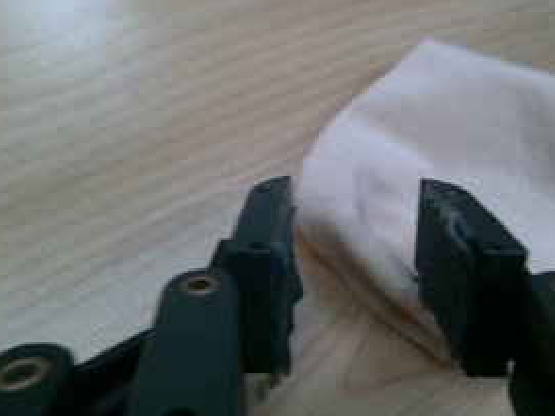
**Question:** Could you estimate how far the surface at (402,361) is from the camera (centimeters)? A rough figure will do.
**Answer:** 11 centimeters.

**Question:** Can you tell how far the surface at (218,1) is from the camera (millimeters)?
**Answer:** 162 millimeters.

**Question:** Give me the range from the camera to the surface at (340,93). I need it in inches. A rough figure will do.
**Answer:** 6 inches.

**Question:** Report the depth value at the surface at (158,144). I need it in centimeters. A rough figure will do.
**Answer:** 13 centimeters.

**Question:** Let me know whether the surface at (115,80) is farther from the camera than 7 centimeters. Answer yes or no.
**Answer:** Yes.

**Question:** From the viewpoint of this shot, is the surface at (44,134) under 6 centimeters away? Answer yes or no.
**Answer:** No.

